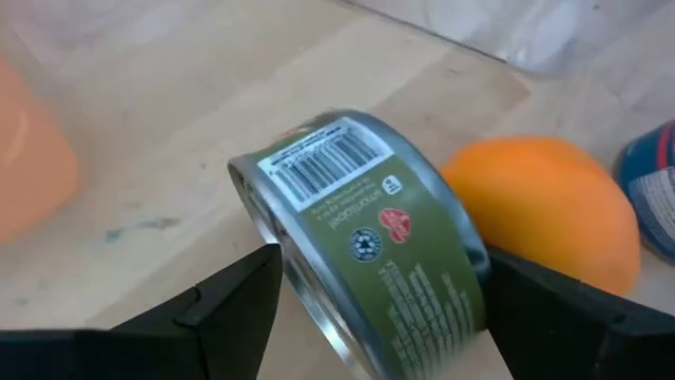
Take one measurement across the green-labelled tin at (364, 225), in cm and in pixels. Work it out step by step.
Physical size ≈ 6.9 cm
Opposite edges: (304, 125), (446, 360)
Size in the image = √((446 − 304)² + (360 − 125)²) = 275 px
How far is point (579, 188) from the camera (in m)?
0.108
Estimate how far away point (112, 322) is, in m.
0.129
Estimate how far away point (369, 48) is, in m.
0.186
